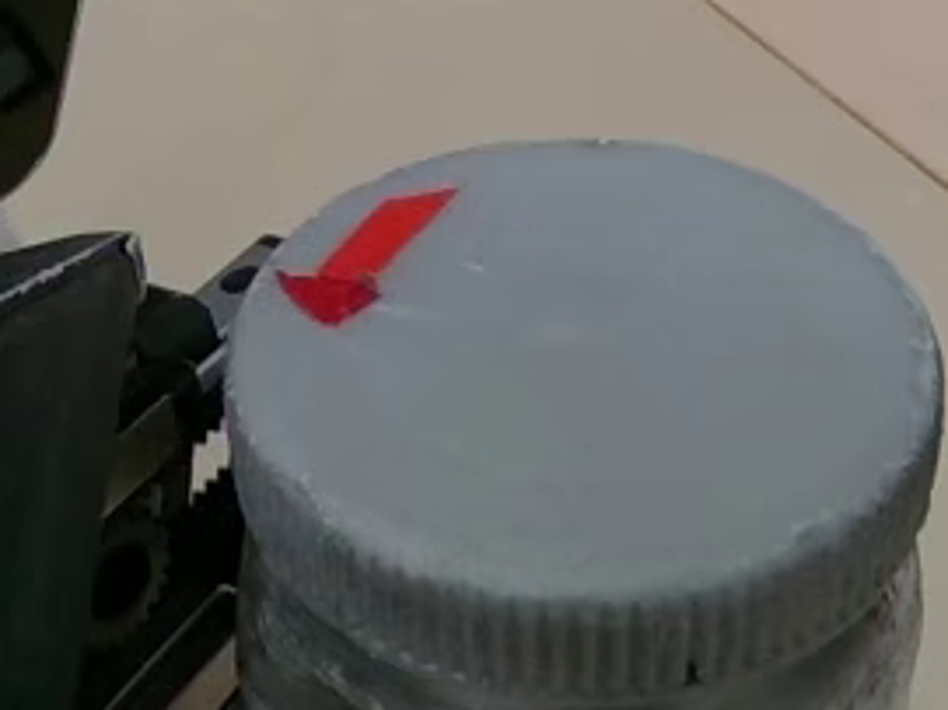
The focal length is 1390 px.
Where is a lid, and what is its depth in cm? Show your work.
Location: (582, 358)
Edges: (232, 421), (939, 421)
Apparent span = 939 - 232 = 707 px
Actual span ≈ 4.1 cm
Depth = focal length · actual span / apparent span = 1390 · 4.1 / 707 = 8.1 cm
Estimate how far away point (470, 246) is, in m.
0.091
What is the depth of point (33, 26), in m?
0.133
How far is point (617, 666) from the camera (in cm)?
7.3
